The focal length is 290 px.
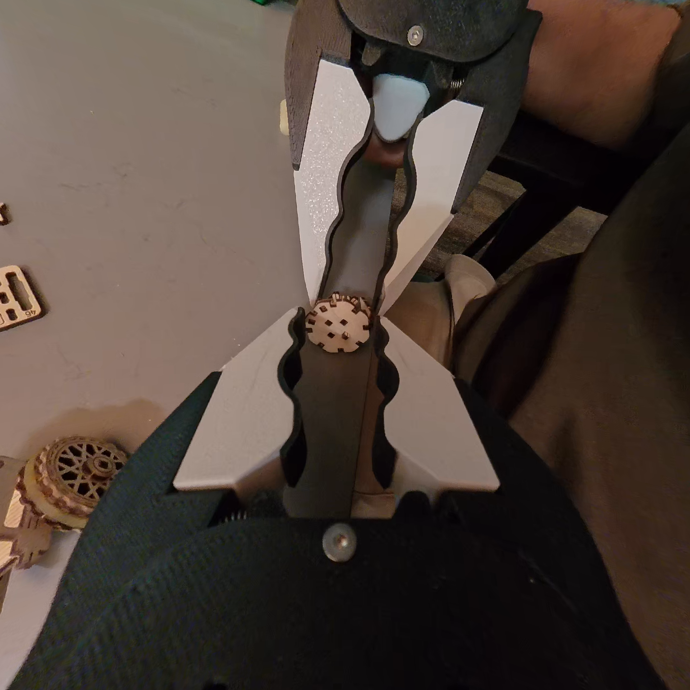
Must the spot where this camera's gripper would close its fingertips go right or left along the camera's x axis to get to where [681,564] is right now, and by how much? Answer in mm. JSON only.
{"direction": "right", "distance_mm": 140}

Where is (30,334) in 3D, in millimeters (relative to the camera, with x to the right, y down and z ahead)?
(-139, -5, 128)

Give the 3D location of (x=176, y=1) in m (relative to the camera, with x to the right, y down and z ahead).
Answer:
(-0.129, -0.263, 0.222)

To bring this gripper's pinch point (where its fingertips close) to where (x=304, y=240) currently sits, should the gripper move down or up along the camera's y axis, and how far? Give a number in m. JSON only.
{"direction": "up", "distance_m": 0.037}

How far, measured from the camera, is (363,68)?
11.9 centimetres

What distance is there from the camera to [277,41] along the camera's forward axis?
24.0 centimetres

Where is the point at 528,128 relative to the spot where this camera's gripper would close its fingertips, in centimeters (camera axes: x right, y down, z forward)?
(15.7, -17.1, 9.4)

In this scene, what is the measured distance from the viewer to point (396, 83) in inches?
5.17

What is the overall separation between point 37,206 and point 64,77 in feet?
0.32

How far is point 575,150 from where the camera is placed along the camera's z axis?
252 mm

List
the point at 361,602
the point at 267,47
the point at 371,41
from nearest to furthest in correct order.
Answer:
the point at 361,602, the point at 371,41, the point at 267,47

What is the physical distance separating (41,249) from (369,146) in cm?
17.7

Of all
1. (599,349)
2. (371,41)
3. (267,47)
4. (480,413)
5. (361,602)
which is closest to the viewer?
(361,602)

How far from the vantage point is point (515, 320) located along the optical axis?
0.23 meters

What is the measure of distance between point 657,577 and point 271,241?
247 millimetres

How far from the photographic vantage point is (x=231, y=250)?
0.549 ft

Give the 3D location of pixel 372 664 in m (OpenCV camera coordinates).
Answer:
(0.004, 0.042, 0.038)

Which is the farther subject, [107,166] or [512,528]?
[107,166]

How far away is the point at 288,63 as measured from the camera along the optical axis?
0.380 feet

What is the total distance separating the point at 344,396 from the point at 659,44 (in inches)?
13.04

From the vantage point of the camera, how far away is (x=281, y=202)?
0.19 meters

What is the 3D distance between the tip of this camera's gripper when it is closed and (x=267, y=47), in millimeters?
248

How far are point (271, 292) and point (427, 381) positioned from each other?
109mm

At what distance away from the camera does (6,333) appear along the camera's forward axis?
126 mm

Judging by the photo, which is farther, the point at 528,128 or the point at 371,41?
the point at 528,128

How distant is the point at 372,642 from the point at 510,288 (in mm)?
279
